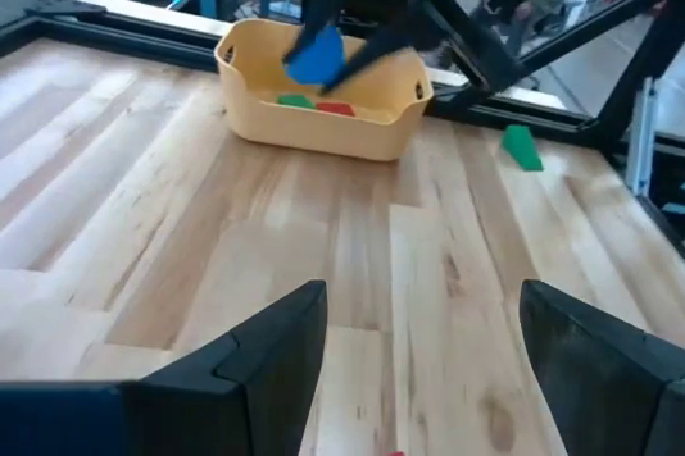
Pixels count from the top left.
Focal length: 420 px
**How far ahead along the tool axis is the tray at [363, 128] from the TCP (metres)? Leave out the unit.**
0.307

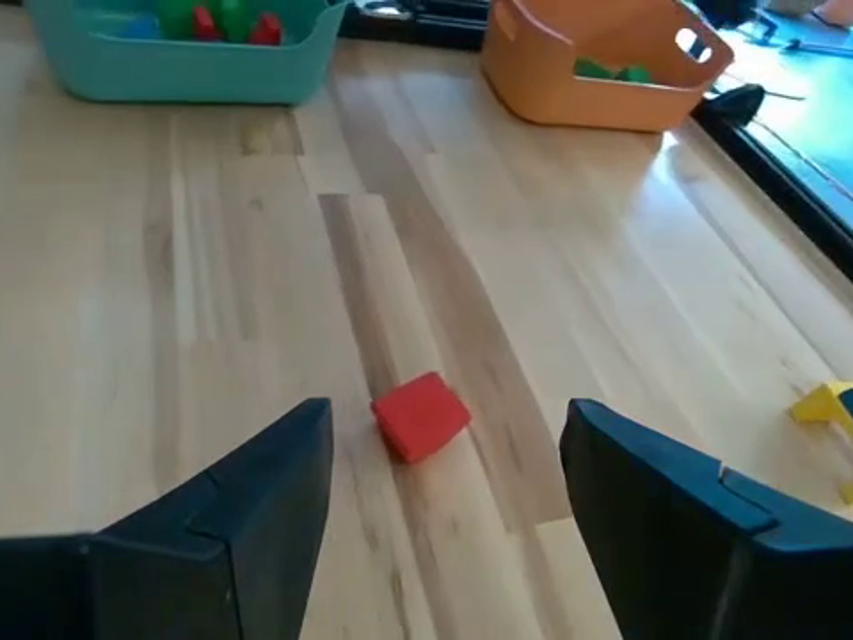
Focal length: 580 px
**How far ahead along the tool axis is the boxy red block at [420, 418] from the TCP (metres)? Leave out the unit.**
0.130

